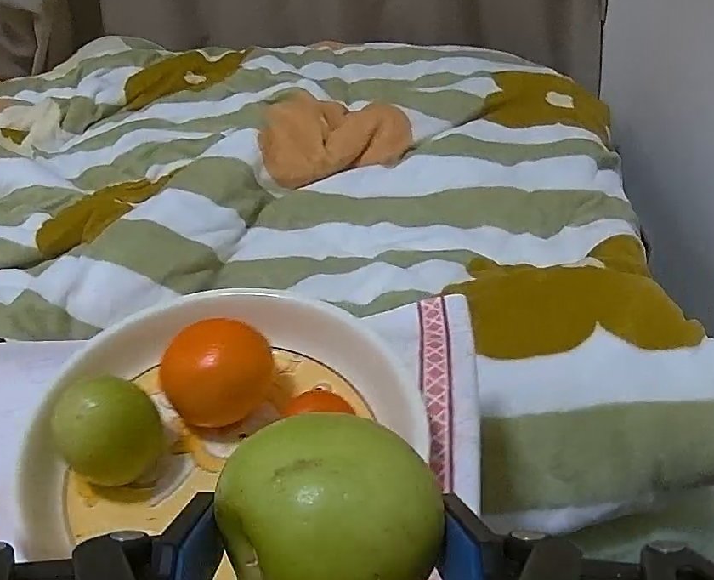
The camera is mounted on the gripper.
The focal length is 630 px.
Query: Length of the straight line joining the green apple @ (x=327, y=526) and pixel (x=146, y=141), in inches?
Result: About 36.5in apart.
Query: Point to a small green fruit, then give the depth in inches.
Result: (x=107, y=429), 10.4in
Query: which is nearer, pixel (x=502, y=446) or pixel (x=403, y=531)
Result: Pixel (x=403, y=531), it seems.
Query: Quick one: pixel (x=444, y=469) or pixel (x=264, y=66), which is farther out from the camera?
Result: Looks like pixel (x=264, y=66).
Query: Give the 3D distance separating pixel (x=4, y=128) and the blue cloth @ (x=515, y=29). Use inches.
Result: The camera can't see the blue cloth from here.
